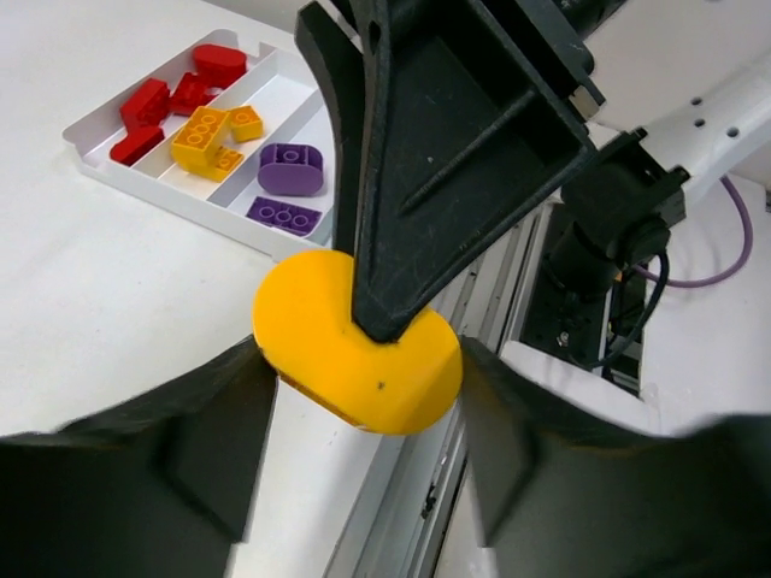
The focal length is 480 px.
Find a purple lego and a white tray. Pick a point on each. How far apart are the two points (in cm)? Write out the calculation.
Purple lego: at (290, 171), depth ≈ 44.9 cm
White tray: at (277, 84), depth ≈ 58.5 cm
Difference in the image plane ≈ 15.0 cm
Depth difference = 58.5 - 44.9 = 13.6 cm
Distance = sqrt(difference in the image plane^2 + depth difference^2) = sqrt(15.0^2 + 13.6^2) = 20.2 cm
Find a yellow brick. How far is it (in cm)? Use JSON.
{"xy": [245, 119], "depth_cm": 50.2}
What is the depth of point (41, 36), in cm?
57.2
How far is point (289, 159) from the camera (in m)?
0.46
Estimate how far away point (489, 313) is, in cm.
46.3
